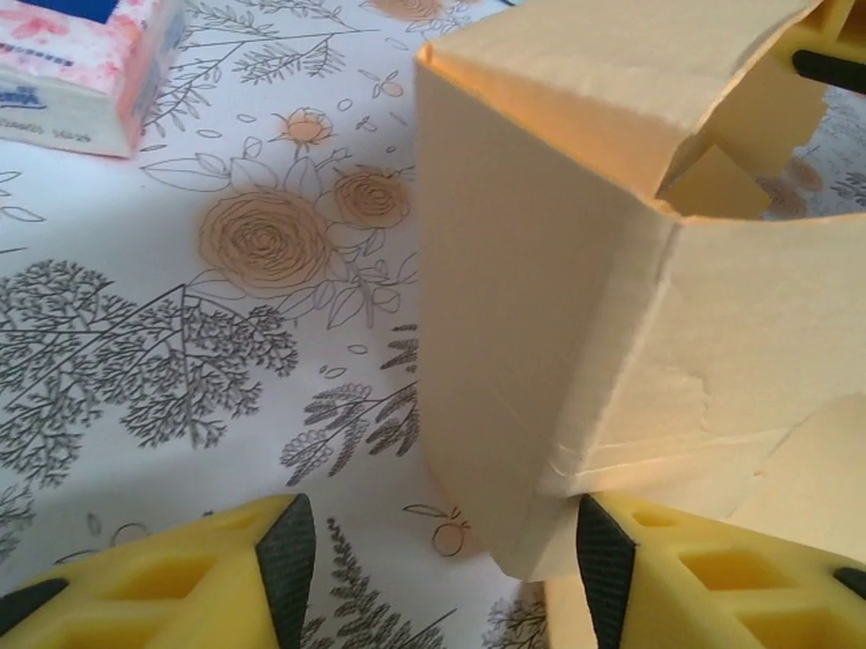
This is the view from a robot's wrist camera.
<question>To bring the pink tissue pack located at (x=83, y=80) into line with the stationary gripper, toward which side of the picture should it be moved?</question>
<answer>right</answer>
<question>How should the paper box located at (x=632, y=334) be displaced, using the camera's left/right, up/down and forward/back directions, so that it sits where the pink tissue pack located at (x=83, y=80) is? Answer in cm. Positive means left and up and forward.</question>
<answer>+11.8, +6.7, +7.5</answer>
